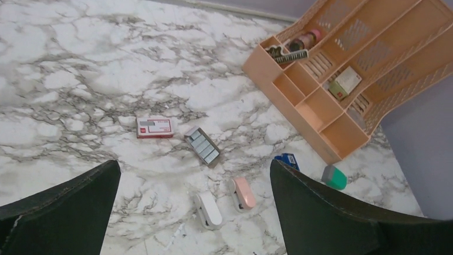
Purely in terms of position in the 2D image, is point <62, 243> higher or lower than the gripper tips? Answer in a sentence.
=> Point <62, 243> is lower in the 2D image.
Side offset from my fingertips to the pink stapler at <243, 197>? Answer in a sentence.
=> Relative to the jaws, the side-to-side position of the pink stapler at <243, 197> is 7.4 centimeters right.
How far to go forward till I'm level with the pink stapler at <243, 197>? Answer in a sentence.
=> The along-axis distance from the fingertips to the pink stapler at <243, 197> works out to 12.3 centimeters.
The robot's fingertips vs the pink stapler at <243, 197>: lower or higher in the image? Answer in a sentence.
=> The robot's fingertips are higher in the image.
